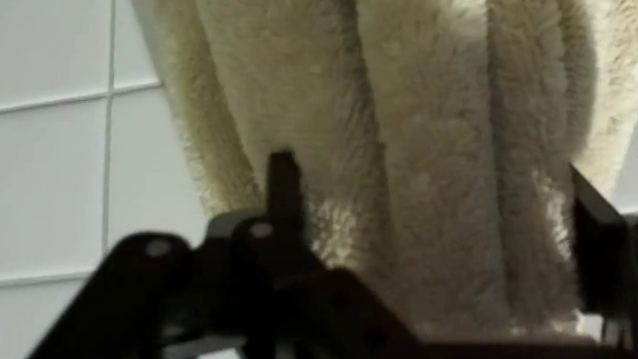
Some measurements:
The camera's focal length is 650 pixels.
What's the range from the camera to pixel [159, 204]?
24.8 cm.
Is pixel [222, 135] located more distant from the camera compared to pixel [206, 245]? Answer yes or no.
yes
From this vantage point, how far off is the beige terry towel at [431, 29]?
Its depth is about 13.5 cm.
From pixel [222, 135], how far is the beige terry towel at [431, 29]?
Around 8.0 cm.
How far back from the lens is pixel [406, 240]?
About 14.4 cm from the camera.
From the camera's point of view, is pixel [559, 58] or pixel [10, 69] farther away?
The farther one is pixel [10, 69].
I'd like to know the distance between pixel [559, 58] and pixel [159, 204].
Roughly 15.9 cm in a straight line.
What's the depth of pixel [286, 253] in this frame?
I'd estimate 11.6 cm.
